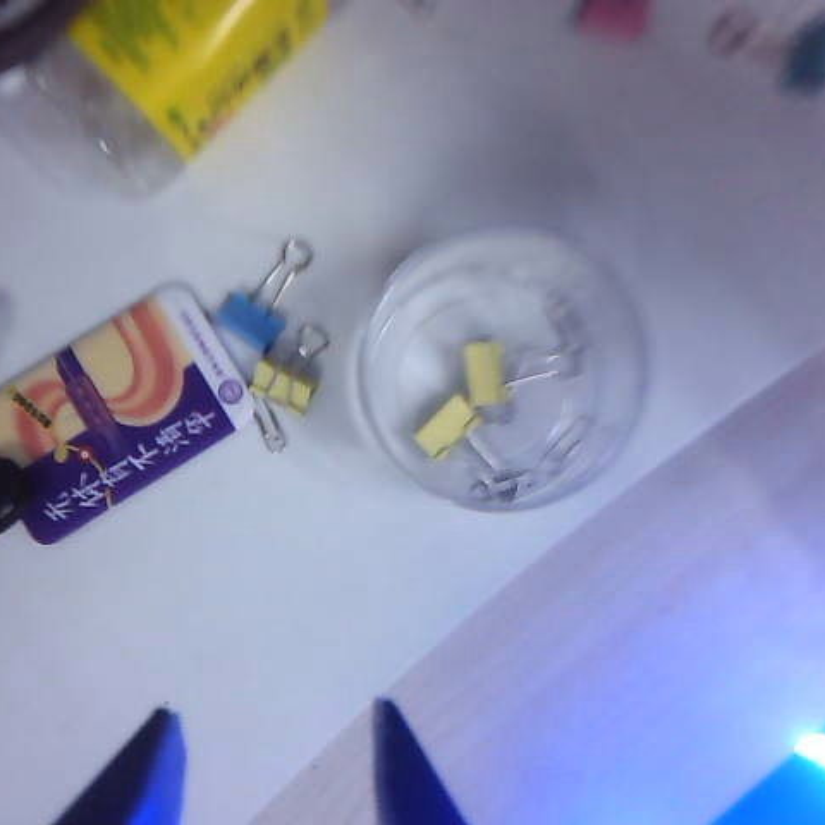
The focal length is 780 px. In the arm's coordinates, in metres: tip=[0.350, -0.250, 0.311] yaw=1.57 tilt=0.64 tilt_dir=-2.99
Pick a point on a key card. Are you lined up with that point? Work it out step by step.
Key card: pixel (109, 423)
Going straight down, the gripper lands at: (391, 577)
Error right in the picture ≈ -0.121 m
Error up in the picture ≈ 0.061 m
Picture right, in the arm's axes = (cos(yaw), sin(yaw)) = (cos(1.57), sin(1.57)) = (0.001, 1.000)
Picture up, in the arm's axes = (-sin(yaw), cos(yaw)) = (-1.000, 0.001)
Move = error right * picture right + error up * picture up = -0.121 * (0.001, 1.000) + 0.061 * (-1.000, 0.001) = (-0.061, -0.121) m
New position = tip + move = (0.350, -0.250) + (-0.061, -0.121) = (0.289, -0.371) m
Distance to move = sqrt((-0.061)^2 + (-0.121)^2) = 0.136 m
Lined up (within 0.02 m)? 0.136 >= 0.02, so no
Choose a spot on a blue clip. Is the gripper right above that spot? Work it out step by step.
Blue clip: pixel (248, 322)
Going straight down, the gripper lands at: (391, 577)
Error right in the picture ≈ -0.062 m
Error up in the picture ≈ 0.105 m
Picture right, in the arm's axes = (cos(yaw), sin(yaw)) = (cos(1.57), sin(1.57)) = (0.001, 1.000)
Picture up, in the arm's axes = (-sin(yaw), cos(yaw)) = (-1.000, 0.001)
Move = error right * picture right + error up * picture up = -0.062 * (0.001, 1.000) + 0.105 * (-1.000, 0.001) = (-0.105, -0.062) m
New position = tip + move = (0.350, -0.250) + (-0.105, -0.062) = (0.245, -0.312) m
Distance to move = sqrt((-0.105)^2 + (-0.062)^2) = 0.122 m
Lined up (within 0.02 m)? 0.122 >= 0.02, so no
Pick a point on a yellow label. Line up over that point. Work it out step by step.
Yellow label: pixel (195, 54)
Going straight down, the gripper lands at: (391, 577)
Error right in the picture ≈ -0.072 m
Error up in the picture ≈ 0.192 m
Picture right, in the arm's axes = (cos(yaw), sin(yaw)) = (cos(1.57), sin(1.57)) = (0.001, 1.000)
Picture up, in the arm's axes = (-sin(yaw), cos(yaw)) = (-1.000, 0.001)
Move = error right * picture right + error up * picture up = -0.072 * (0.001, 1.000) + 0.192 * (-1.000, 0.001) = (-0.192, -0.072) m
New position = tip + move = (0.350, -0.250) + (-0.192, -0.072) = (0.158, -0.322) m
Distance to move = sqrt((-0.192)^2 + (-0.072)^2) = 0.205 m
Lined up already (within 0.02 m)? 0.205 >= 0.02, so no
